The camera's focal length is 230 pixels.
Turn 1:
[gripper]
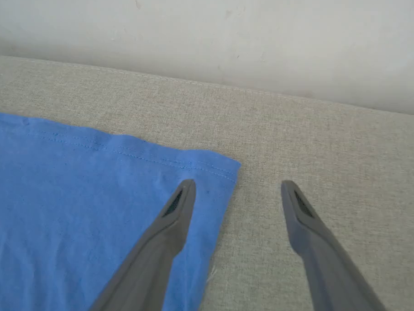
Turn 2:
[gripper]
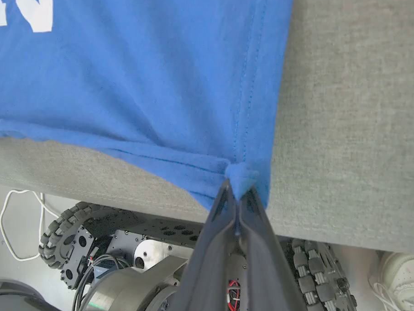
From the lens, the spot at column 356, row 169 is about 0.109 metres away.
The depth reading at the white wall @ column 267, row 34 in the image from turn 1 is 0.265 metres.
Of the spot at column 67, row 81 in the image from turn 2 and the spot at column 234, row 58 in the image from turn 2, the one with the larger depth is the spot at column 67, row 81 in the image from turn 2.
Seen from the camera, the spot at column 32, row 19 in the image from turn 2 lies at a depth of 0.182 metres.
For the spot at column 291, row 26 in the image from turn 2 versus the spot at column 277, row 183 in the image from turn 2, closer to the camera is the spot at column 291, row 26 in the image from turn 2.
